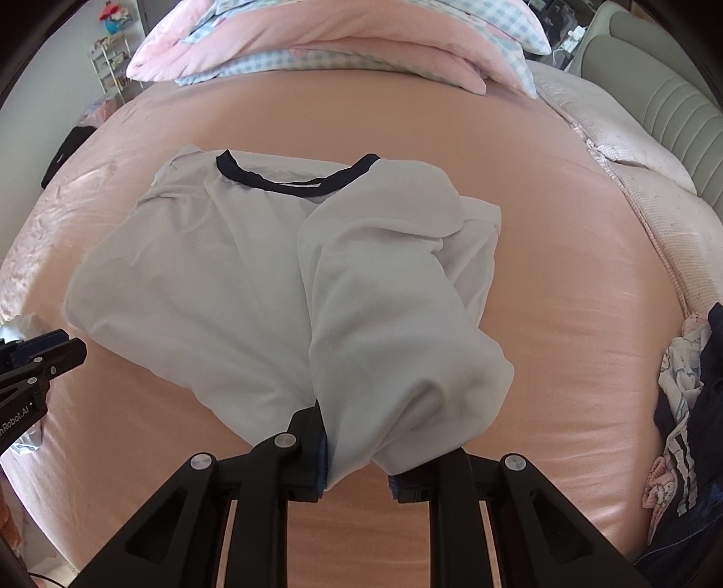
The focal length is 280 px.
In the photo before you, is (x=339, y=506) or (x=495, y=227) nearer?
(x=339, y=506)

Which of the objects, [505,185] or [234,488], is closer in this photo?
[234,488]

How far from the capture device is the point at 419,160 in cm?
23.8

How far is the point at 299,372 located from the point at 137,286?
0.445 ft

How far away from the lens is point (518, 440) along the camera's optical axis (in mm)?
131

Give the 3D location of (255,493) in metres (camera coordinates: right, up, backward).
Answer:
(-0.024, -0.041, -0.052)

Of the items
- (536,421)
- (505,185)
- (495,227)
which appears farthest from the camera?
(505,185)

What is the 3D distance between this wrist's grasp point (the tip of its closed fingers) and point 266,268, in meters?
0.08

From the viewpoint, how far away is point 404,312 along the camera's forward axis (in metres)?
0.08

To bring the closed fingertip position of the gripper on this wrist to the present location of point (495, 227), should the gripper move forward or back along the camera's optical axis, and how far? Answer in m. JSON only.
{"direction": "forward", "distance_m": 0.035}

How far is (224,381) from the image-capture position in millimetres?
123

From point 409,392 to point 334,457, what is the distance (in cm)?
3.1

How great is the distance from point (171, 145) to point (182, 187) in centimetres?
20.5

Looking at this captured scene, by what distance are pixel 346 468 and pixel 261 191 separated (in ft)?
0.61

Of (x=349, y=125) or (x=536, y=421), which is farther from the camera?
(x=349, y=125)

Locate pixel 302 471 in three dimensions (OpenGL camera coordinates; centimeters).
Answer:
(-1.5, -4.1, -6.4)

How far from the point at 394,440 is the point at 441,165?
25.3cm

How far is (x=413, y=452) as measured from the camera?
6.8 cm

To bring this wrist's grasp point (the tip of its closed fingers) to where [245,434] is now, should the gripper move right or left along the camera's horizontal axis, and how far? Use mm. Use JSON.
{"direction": "left", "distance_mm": 55}

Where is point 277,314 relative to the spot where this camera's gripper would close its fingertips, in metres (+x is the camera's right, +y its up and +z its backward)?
(-0.041, 0.036, -0.004)

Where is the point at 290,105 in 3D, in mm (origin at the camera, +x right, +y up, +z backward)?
(-102, 306, -316)

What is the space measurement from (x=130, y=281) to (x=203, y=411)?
10.8 cm

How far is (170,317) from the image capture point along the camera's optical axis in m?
0.14

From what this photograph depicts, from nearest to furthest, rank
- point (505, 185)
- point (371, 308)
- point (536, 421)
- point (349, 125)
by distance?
point (371, 308)
point (536, 421)
point (505, 185)
point (349, 125)

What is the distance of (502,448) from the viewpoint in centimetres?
13.0

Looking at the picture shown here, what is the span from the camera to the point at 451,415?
0.225ft

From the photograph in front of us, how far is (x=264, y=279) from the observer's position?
0.468 feet
